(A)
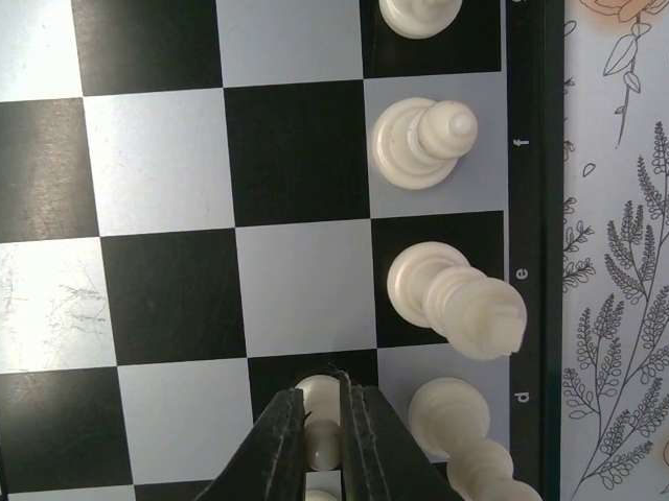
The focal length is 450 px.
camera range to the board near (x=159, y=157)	10 centimetres
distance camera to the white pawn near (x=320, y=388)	11 centimetres
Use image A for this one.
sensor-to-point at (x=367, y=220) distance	11 centimetres
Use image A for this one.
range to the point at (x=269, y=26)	10 centimetres
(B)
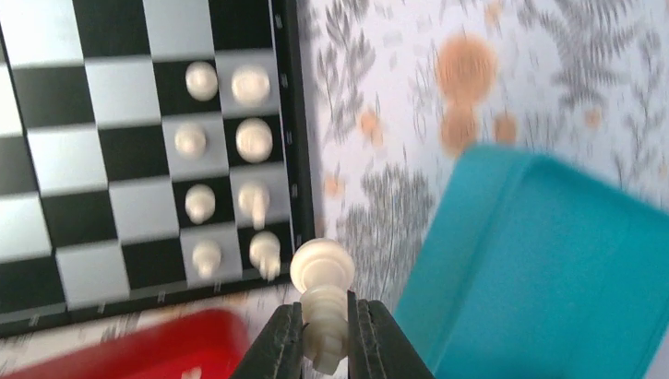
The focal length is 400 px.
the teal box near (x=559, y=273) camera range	33 centimetres
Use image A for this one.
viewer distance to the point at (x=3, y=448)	11 centimetres
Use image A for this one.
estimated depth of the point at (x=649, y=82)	12 centimetres
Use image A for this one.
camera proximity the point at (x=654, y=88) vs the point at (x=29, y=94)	The point at (x=29, y=94)
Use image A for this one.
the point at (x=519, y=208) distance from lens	11 centimetres
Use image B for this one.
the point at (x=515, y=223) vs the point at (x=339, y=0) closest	The point at (x=339, y=0)
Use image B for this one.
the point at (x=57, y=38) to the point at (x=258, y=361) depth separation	12 centimetres
